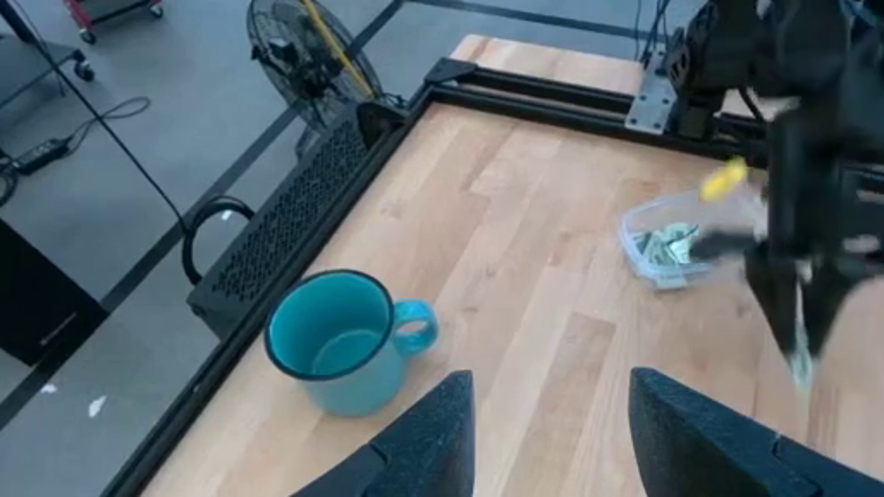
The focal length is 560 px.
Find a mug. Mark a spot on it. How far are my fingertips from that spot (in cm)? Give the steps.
Where the fingertips would meet: pixel (547, 385), depth ≈ 11.0 cm
Mug: pixel (341, 346), depth ≈ 53.9 cm
Ahead = object depth − fingertip depth = 53.9 − 11.0 = 42.9 cm
Right of the fingertips ≈ -16.0 cm
Down from the fingertips ≈ 3.7 cm
Total distance = √(ahead² + right² + down²) = √(42.9² + (-16.0)² + 3.7²) = 45.9 cm
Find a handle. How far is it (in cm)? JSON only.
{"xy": [413, 310], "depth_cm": 50.4}
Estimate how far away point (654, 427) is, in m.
0.092
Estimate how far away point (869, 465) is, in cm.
48.3
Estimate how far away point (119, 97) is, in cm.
224.1
